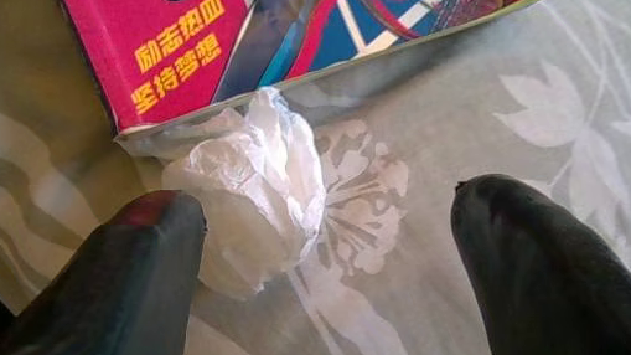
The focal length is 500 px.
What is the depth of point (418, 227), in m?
0.164
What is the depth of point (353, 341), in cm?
16.1
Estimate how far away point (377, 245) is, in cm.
16.0
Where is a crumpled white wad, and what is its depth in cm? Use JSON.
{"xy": [252, 189], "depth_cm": 12.3}
